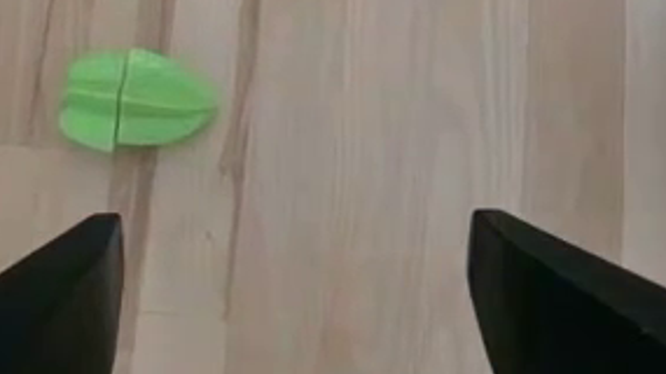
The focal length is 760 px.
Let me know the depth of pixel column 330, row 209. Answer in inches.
15.5 inches from the camera.
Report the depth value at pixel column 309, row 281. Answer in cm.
Looks like 39.0 centimeters.
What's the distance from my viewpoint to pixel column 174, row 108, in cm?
Close to 36.8 centimeters.
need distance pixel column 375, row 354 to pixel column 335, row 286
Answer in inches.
About 1.5 inches, straight-line.
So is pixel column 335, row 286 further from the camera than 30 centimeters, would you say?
Yep
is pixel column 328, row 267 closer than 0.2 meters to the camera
Nope
